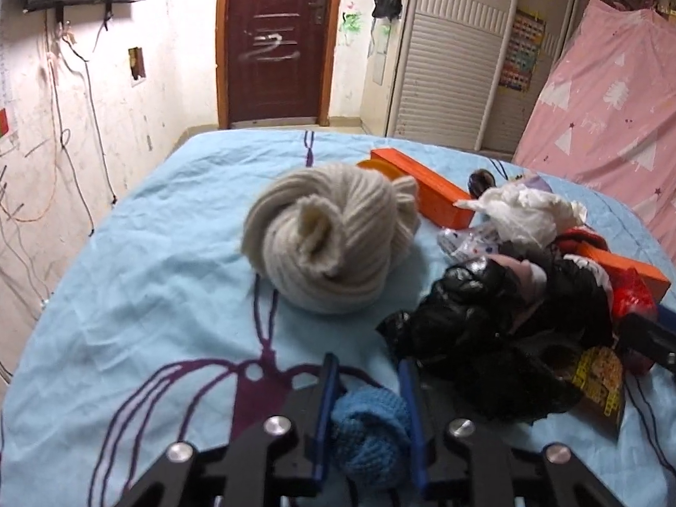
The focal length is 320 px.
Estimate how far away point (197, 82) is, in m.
1.782
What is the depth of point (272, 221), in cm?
14.0
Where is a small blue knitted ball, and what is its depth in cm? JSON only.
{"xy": [370, 435], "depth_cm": 8.9}
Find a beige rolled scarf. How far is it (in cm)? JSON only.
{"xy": [330, 247], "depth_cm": 12.6}
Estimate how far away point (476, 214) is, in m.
0.230
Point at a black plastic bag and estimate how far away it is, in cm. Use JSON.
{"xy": [494, 338], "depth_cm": 10.1}
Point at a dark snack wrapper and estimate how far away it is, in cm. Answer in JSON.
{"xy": [601, 380], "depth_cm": 12.5}
